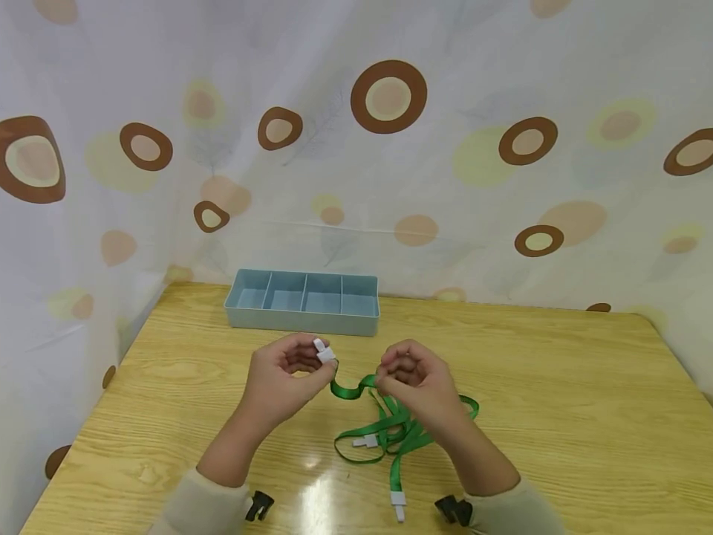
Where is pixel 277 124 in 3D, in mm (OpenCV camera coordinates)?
(-114, -227, 518)

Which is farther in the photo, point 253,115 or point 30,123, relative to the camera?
point 253,115

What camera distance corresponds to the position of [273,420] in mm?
389

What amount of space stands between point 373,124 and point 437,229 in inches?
9.14

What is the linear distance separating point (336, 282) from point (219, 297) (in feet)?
0.82

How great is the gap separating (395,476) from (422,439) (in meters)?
0.07

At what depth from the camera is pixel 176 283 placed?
0.79 metres

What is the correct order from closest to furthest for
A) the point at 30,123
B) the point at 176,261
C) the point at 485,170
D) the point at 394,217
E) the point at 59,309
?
the point at 30,123
the point at 59,309
the point at 485,170
the point at 394,217
the point at 176,261

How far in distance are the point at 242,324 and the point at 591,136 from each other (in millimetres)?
642

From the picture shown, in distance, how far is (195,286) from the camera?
767 mm

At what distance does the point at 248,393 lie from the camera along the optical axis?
1.332ft

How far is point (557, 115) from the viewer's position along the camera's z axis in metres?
0.52

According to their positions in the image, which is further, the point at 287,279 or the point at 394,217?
the point at 287,279

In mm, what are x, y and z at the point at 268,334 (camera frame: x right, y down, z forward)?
(-169, 143, 690)

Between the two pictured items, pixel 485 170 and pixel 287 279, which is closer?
pixel 485 170

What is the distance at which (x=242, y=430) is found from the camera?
0.38 metres

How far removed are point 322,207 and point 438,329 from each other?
342 mm

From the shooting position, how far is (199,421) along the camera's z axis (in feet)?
1.85

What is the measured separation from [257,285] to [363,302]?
23.2 cm

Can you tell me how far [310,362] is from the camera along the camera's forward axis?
0.47 m

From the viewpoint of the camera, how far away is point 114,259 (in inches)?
22.45

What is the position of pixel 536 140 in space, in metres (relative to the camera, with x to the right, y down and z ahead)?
(0.245, -0.195, 0.543)

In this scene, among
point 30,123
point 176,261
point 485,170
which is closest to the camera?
point 30,123
